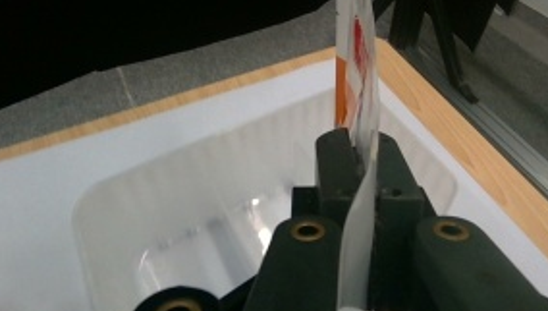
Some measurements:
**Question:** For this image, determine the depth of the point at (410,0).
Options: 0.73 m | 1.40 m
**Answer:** 1.40 m

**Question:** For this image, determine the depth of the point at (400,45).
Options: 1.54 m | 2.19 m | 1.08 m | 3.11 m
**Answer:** 1.54 m

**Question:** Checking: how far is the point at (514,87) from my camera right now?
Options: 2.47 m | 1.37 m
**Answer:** 1.37 m

